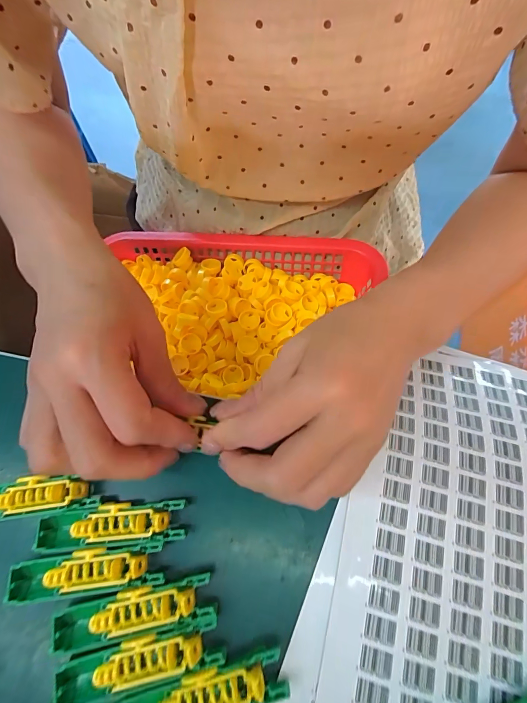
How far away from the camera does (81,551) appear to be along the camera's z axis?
0.17m

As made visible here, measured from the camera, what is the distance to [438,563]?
0.17 metres

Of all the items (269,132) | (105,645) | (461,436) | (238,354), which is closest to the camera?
(105,645)

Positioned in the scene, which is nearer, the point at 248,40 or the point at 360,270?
the point at 248,40

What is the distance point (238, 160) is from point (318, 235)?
9.9 centimetres

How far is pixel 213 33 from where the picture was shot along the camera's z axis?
15.8cm

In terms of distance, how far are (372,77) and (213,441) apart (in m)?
0.20

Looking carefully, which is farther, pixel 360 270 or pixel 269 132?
pixel 360 270

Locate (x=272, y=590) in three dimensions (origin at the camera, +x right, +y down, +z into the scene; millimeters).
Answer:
(5, 125, 175)

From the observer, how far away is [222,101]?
0.20m

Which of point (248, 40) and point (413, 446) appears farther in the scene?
point (413, 446)

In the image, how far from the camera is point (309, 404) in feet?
0.48

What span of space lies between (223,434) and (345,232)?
0.24 metres

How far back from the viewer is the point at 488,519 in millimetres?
182

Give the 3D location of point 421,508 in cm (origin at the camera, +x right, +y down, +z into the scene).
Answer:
(8.7, 8.6, 18.5)

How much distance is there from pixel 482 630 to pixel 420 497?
2.49 inches

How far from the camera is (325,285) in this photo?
32.6 centimetres

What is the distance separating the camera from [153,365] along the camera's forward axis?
183 mm

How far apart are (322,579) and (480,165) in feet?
1.99

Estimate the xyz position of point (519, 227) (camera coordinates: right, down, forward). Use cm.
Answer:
(16.7, -8.1, 21.9)

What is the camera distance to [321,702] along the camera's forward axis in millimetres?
156

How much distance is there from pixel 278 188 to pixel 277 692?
31.7 centimetres

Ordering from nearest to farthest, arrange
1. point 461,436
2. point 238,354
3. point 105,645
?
1. point 105,645
2. point 461,436
3. point 238,354
